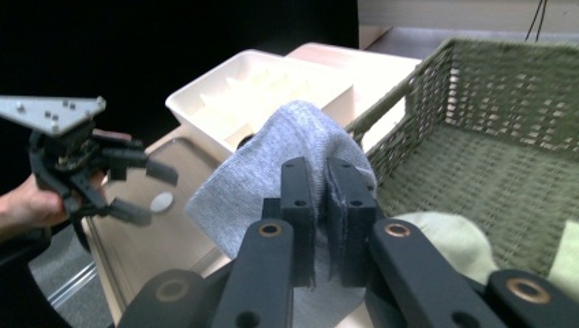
In the comparison between point column 26, row 196 and the grey sock at column 273, row 170, the closer to the camera is the grey sock at column 273, row 170.
From where the picture was taken, point column 153, row 114 is about 51.7 inches away.
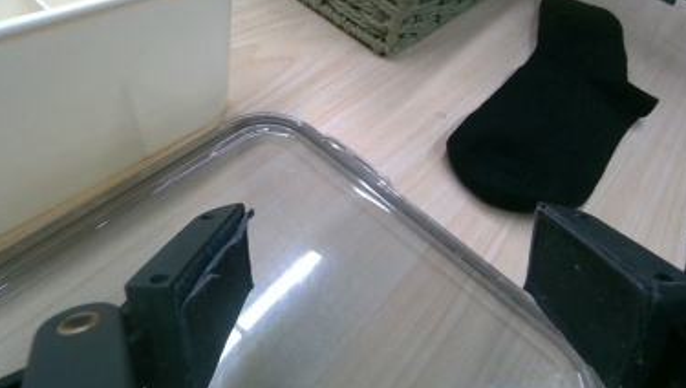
In the comparison between point column 381, row 99 and point column 99, row 257, the closer to the camera is point column 99, row 257.
From where the picture was taken, the black sock at column 557, row 99 is about 10.0 inches away.
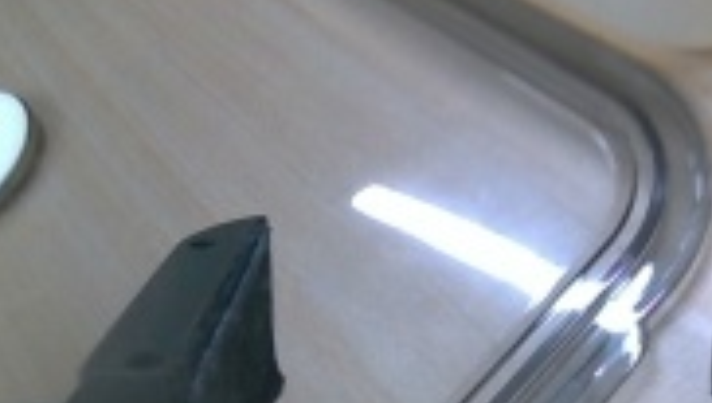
In the comparison between point column 623, row 154 and point column 236, row 197, the closer to the camera is point column 623, row 154.
From where the picture was taken, point column 694, row 279 is about 5.0 inches away.
